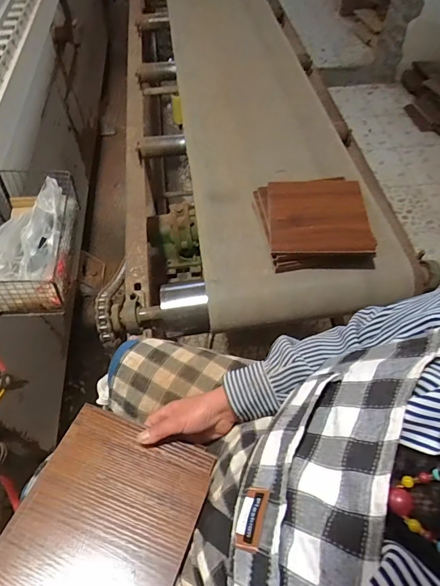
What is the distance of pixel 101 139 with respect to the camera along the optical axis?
7.457 ft

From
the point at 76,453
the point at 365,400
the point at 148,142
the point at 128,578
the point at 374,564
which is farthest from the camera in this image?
the point at 148,142

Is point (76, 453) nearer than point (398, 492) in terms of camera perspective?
No

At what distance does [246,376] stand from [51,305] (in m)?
0.346

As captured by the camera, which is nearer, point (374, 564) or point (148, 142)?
point (374, 564)

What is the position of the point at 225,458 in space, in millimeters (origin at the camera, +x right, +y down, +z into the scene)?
(7, 216, 500)

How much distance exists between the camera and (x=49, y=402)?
3.940ft

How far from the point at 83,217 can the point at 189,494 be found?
4.906 feet

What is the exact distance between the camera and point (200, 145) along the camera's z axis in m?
1.004

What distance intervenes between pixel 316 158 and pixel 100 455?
774mm

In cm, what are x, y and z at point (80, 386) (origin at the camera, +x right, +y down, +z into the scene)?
(-50.5, 33.6, 138.4)

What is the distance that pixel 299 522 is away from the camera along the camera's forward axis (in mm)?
253

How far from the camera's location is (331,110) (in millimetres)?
1182

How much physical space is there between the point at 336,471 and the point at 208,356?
337mm

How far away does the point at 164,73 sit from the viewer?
4.460 feet

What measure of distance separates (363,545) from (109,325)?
22.95 inches

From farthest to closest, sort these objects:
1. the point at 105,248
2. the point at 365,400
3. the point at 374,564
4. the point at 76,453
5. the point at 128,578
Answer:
1. the point at 105,248
2. the point at 76,453
3. the point at 128,578
4. the point at 365,400
5. the point at 374,564

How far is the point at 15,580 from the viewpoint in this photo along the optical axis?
1.281ft

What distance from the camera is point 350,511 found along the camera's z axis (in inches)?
9.40

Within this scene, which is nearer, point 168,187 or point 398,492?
point 398,492

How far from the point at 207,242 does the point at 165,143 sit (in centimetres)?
46.3

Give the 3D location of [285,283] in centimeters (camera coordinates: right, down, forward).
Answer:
(12.9, -1.9, 75.5)

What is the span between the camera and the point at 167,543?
43.2cm
